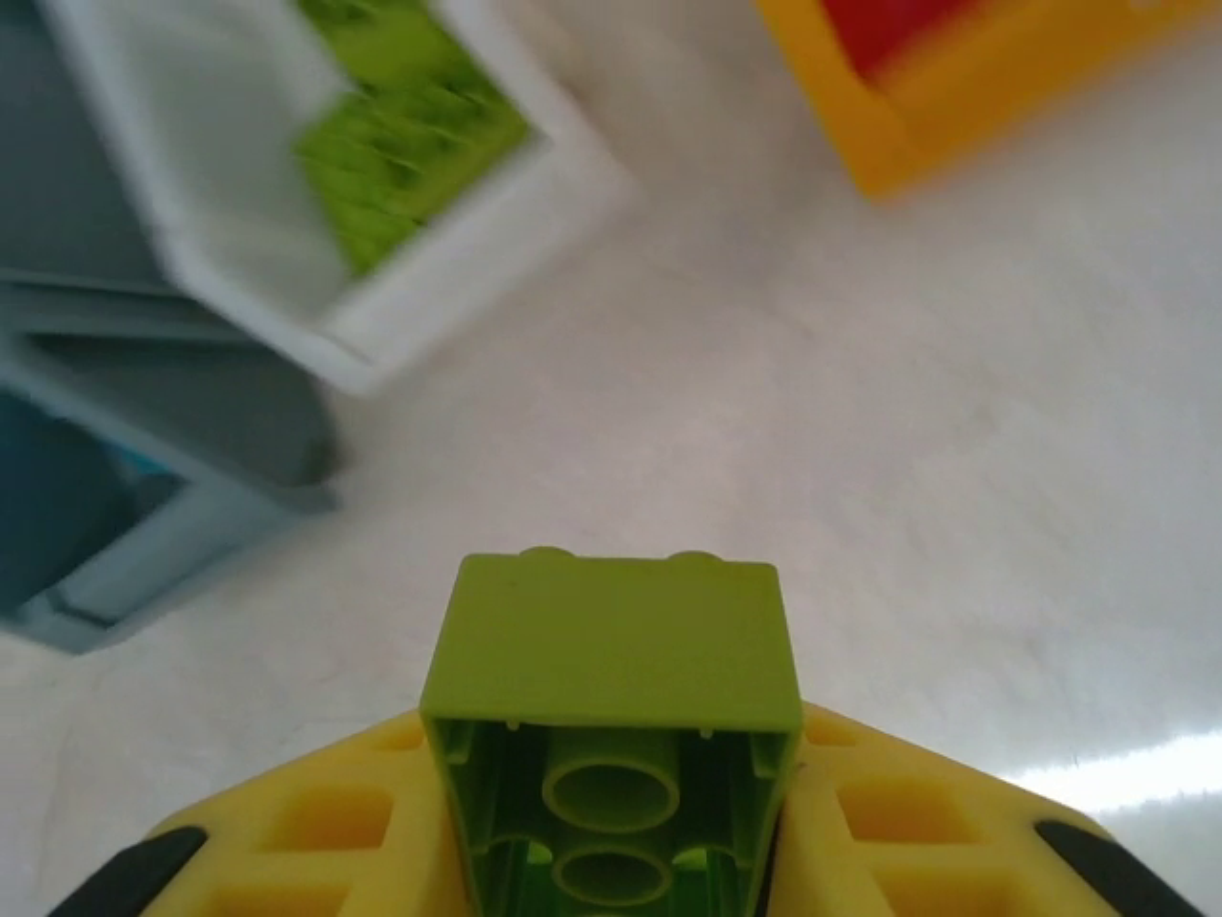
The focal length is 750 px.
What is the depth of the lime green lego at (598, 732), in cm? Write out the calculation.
Real size ≈ 3.2 cm
Edge pixels: (428, 732), (799, 732)
Size in the image = 799 - 428 = 371 px
Distance from the camera = focal length * real size / size in the image = 750 * 3.2 / 371 = 6.5 cm
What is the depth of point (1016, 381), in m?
0.201
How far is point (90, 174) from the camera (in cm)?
24.2
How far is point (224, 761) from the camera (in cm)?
35.1
